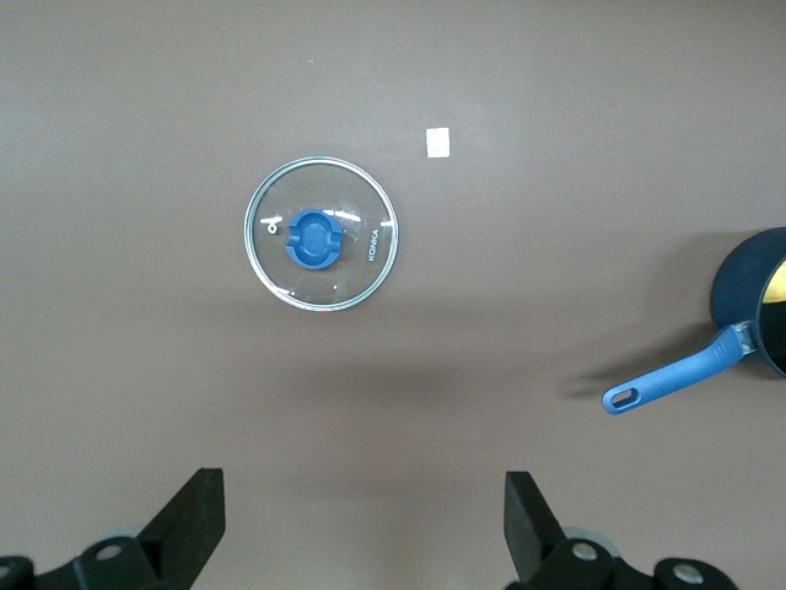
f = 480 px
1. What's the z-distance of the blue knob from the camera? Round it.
0.49 m.
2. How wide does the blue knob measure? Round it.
0.05 m.
